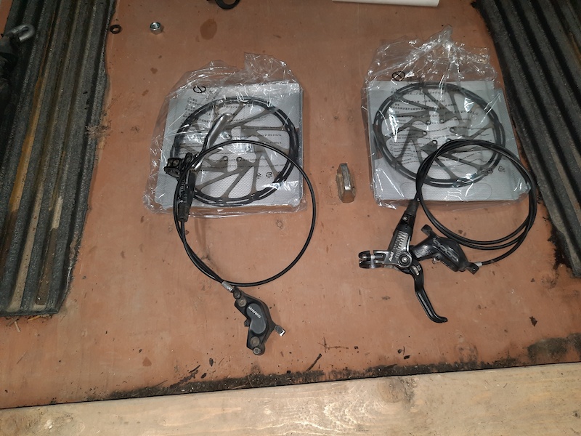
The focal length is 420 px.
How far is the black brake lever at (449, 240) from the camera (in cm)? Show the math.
Opposite edges: (519, 158), (416, 295)
Real size: about 24.1 cm
Apparent size = sqrt((519 - 416)^2 + (295 - 158)^2) = 171 px
Depth = focal length * real size / apparent size = 420 * 24.1 / 171 = 59.2 cm
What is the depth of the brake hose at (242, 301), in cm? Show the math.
Opposite edges: (170, 158), (284, 333)
Real size: about 29.4 cm
Apparent size = sqrt((284 - 170)^2 + (333 - 158)^2) = 209 px
Depth = focal length * real size / apparent size = 420 * 29.4 / 209 = 59.1 cm
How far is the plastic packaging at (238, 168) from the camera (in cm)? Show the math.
Opposite edges: (247, 53), (247, 214)
Real size: about 25.7 cm
Apparent size = 214 - 53 = 161 px
Depth = focal length * real size / apparent size = 420 * 25.7 / 161 = 67.0 cm
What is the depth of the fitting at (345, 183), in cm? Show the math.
Opposite edges: (341, 163), (349, 203)
Real size: about 6.1 cm
Apparent size = sqrt((349 - 341)^2 + (203 - 163)^2) = 41 px
Depth = focal length * real size / apparent size = 420 * 6.1 / 41 = 62.5 cm
